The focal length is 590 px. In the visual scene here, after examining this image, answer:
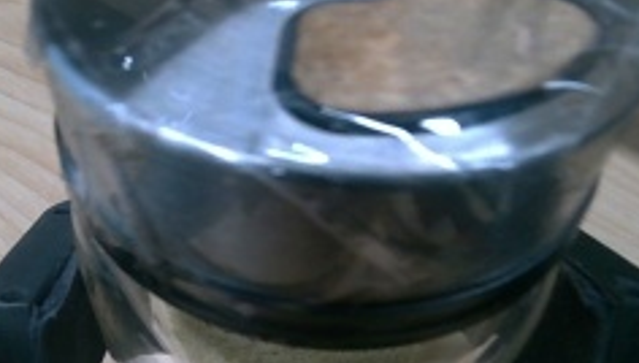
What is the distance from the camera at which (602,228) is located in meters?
0.171

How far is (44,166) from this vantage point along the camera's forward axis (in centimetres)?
16.6

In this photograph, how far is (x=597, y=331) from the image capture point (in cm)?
7.5

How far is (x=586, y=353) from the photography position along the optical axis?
0.253 feet

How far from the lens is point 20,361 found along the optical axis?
6.4 centimetres

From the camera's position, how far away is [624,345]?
0.074 m

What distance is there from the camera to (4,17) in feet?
0.707

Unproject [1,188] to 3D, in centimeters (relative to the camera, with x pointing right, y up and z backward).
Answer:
(-9.2, -0.2, -15.9)

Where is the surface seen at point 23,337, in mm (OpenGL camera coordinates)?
(-34, -18, -64)

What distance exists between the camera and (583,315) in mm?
77

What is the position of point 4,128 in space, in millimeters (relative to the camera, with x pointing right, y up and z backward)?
(-100, 17, -175)

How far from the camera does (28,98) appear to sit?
0.185 meters
